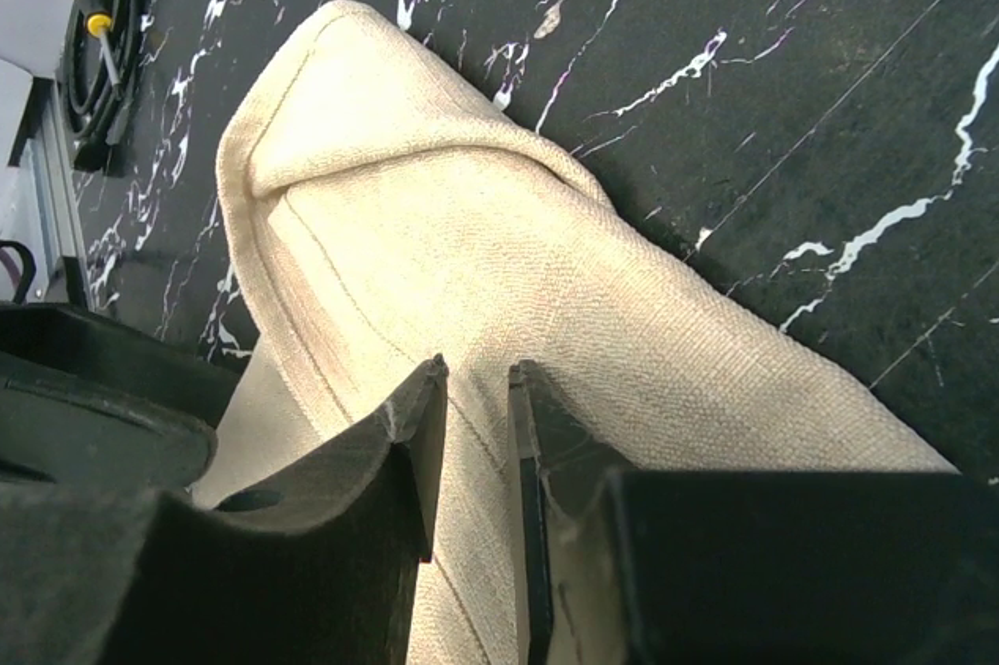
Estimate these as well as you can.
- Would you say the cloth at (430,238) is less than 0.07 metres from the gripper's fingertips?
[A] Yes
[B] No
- [A]
